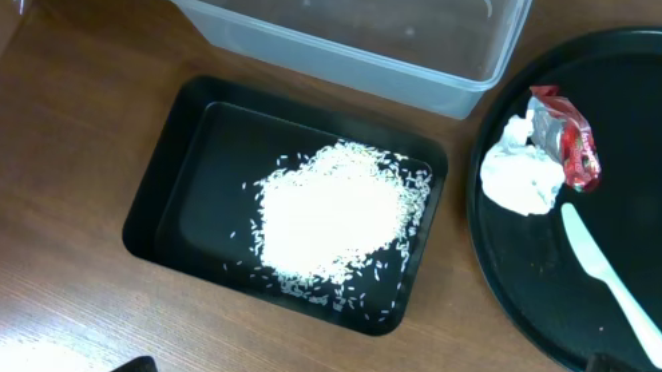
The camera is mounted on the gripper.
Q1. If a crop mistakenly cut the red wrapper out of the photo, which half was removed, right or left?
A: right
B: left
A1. A

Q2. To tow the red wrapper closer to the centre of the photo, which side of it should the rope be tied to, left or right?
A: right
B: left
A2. B

